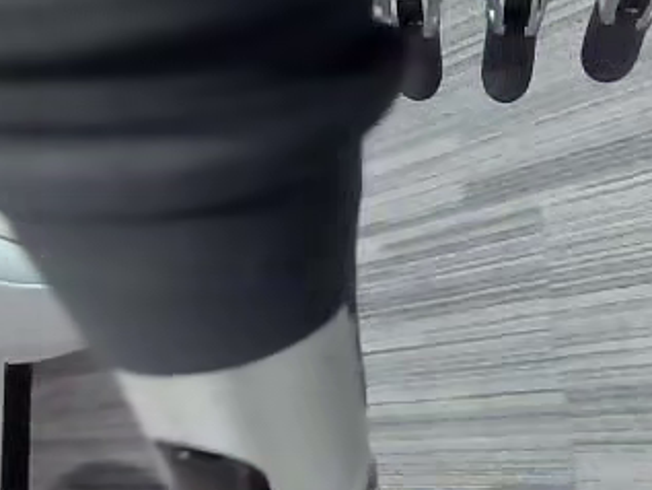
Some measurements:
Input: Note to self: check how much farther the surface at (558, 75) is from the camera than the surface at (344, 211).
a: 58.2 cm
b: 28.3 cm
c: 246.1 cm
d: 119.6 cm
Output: a
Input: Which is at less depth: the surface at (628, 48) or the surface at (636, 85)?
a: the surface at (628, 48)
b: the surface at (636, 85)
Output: a
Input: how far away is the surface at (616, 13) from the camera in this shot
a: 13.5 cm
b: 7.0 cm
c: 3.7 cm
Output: a
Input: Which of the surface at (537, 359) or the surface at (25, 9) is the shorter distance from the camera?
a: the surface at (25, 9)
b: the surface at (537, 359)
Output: a
